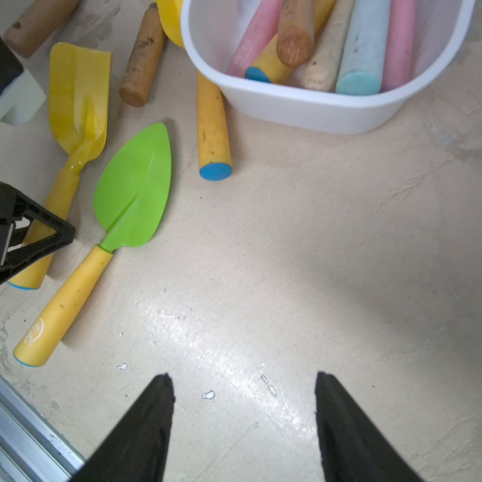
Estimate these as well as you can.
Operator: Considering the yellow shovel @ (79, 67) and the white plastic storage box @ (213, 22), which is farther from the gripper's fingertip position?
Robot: The yellow shovel.
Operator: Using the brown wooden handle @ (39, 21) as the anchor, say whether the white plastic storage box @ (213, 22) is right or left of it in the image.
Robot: Right.
